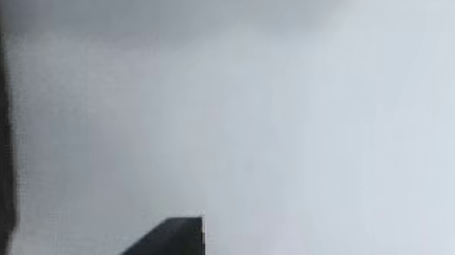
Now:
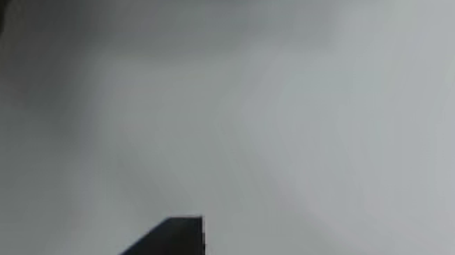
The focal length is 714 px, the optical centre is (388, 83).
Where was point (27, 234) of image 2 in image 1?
out of view
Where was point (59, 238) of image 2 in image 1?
out of view
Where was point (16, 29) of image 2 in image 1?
out of view
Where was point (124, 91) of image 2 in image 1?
out of view
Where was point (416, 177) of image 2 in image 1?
out of view
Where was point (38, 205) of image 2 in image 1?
out of view
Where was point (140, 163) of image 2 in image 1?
out of view
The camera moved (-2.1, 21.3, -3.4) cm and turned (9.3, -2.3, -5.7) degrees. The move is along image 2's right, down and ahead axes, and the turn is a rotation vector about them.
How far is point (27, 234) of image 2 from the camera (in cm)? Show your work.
In image 1: out of view, so can't triangulate
Depth by eye ≈ 34.0 cm
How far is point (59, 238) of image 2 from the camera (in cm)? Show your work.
In image 1: out of view, so can't triangulate
Depth by eye ≈ 34.0 cm
